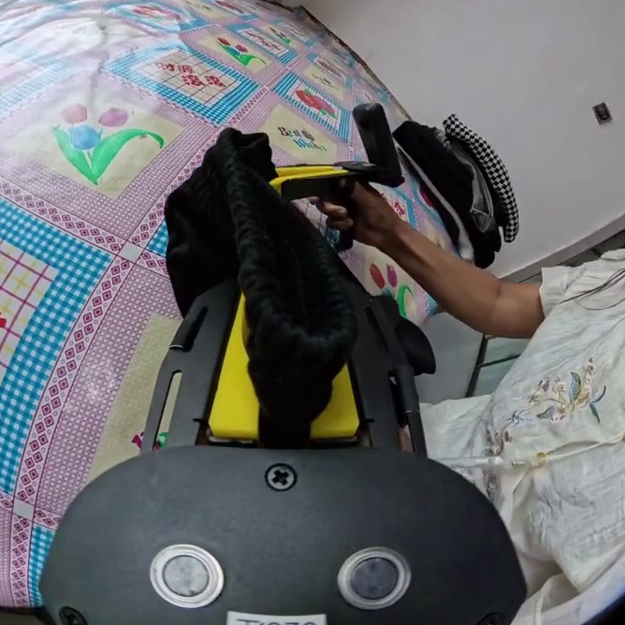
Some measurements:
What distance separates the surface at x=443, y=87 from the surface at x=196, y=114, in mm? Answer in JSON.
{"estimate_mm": 1336}
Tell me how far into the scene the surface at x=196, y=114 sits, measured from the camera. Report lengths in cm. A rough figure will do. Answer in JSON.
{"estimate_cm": 32}
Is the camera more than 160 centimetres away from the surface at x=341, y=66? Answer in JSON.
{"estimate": false}
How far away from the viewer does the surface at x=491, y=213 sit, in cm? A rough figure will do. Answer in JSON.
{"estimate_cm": 76}
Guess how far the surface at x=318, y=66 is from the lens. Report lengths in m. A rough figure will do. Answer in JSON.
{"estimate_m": 0.74}
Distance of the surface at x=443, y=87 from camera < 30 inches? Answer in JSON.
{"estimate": false}
